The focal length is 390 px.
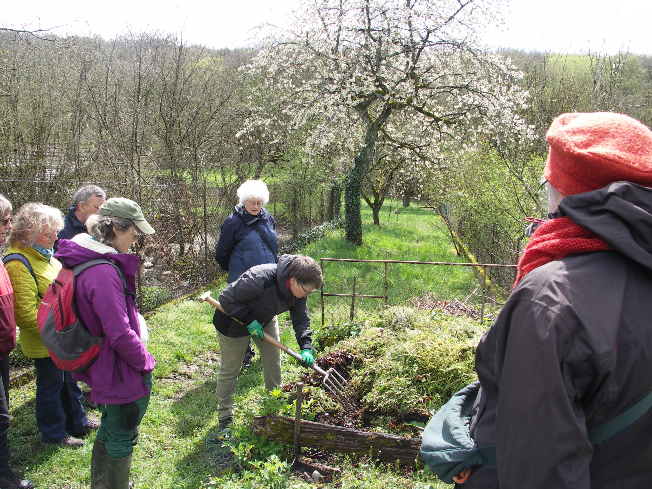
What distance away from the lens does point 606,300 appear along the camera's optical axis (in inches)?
36.1

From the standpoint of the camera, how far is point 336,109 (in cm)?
1133

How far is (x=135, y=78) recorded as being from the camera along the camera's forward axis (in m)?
7.55

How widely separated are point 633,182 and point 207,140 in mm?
8718

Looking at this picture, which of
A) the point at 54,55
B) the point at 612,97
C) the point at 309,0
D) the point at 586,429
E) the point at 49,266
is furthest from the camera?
the point at 309,0

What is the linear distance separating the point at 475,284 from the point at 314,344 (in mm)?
4756

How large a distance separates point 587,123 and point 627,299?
49 centimetres

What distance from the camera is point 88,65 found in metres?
6.97

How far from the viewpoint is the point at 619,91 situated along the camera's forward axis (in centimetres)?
575

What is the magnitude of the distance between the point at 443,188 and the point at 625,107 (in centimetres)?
646

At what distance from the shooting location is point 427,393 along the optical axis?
11.3 ft

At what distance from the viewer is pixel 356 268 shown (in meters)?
8.93

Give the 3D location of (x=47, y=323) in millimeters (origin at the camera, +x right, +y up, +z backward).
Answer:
(-1576, -444, -2205)

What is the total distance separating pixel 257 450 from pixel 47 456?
1.62 metres

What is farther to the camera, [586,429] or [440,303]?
[440,303]

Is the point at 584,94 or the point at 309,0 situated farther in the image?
the point at 309,0

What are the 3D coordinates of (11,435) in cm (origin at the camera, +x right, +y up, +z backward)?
(-259, -158, -321)

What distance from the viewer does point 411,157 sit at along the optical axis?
557 inches

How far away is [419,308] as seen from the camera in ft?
17.9

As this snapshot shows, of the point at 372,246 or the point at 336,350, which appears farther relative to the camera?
the point at 372,246

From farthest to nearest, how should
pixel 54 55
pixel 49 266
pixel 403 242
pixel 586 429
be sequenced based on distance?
pixel 403 242 → pixel 54 55 → pixel 49 266 → pixel 586 429

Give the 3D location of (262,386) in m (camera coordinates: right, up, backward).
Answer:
(-0.56, -1.26, -3.45)

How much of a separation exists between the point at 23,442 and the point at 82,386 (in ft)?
2.78
